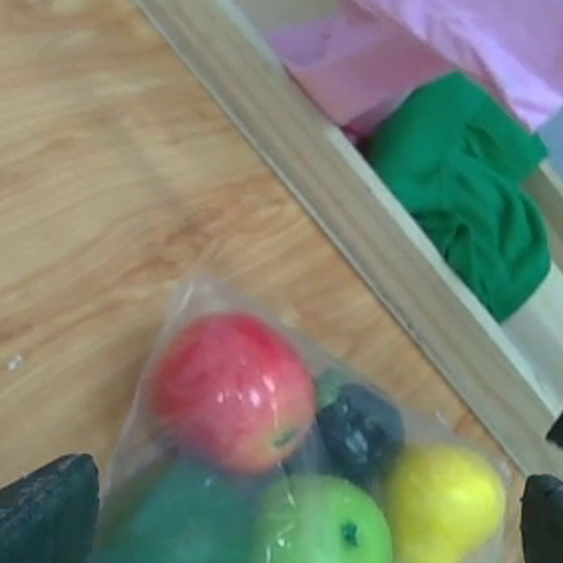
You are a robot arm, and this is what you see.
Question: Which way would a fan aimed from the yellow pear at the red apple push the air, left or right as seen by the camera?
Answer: left

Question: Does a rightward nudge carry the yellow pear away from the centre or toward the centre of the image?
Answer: away from the centre

